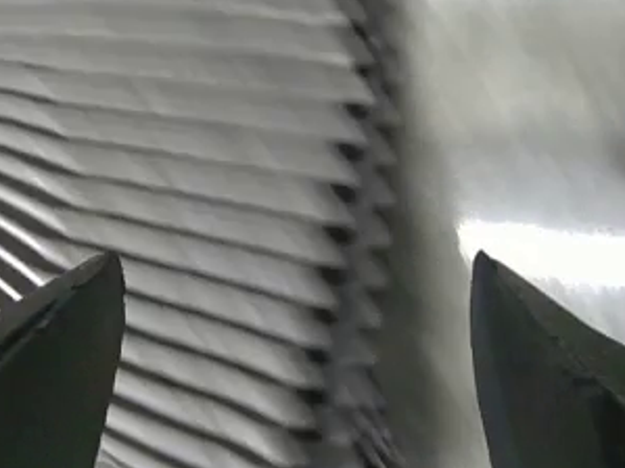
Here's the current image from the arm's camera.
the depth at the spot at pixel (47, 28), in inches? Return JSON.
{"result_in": 10.4}
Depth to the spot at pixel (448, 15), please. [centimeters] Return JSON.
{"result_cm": 17.5}
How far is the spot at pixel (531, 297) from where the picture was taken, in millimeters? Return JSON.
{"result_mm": 121}
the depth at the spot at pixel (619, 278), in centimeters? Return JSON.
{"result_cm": 17.3}
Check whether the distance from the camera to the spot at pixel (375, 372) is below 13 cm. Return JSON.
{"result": false}
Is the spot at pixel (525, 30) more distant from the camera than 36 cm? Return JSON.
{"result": false}
